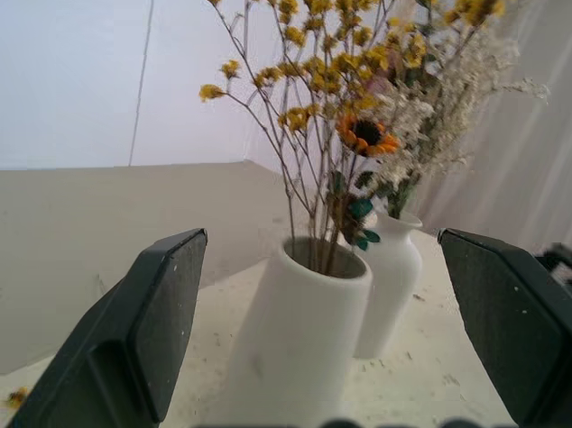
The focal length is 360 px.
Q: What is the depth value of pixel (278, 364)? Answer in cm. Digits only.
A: 18.9
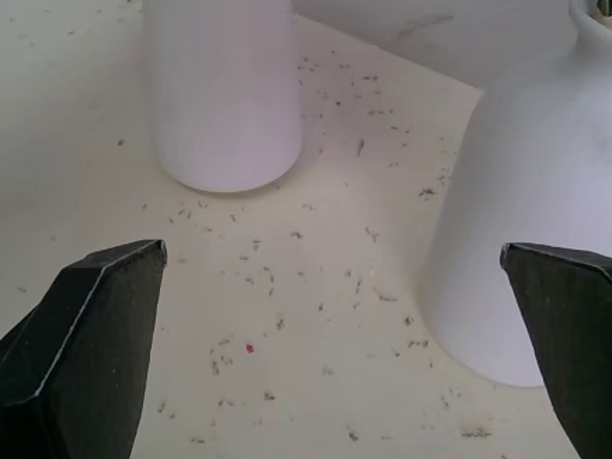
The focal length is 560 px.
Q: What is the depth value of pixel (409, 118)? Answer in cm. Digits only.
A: 35.1
